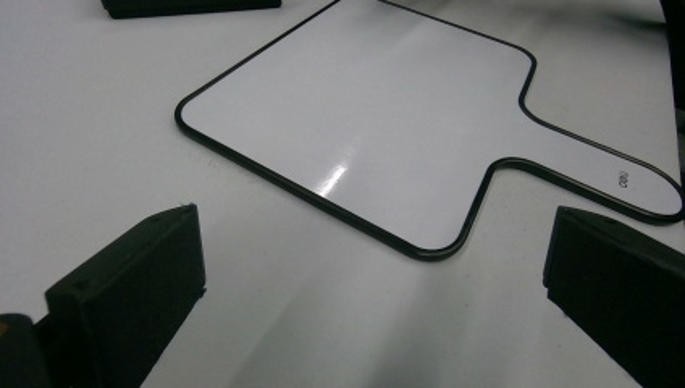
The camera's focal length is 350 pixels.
greater camera distance (pixel x=314, y=257, the board @ x=364, y=122) ... The board @ x=364, y=122.
camera depth of pixel x=220, y=319 ... 0.13 meters.
camera-to-pixel x=222, y=120 distance ... 0.19 meters.
line length the board @ x=364, y=122 to pixel x=134, y=113 ... 0.13 meters.
Euclidean distance pixel x=254, y=228 to pixel x=314, y=257 ... 0.03 meters.
range pixel x=220, y=319 to pixel x=569, y=283 ... 0.11 meters.
nearer the camera, pixel x=134, y=113 or pixel x=254, y=228 ... Pixel x=254, y=228.
depth of pixel x=579, y=49 ... 0.27 meters.
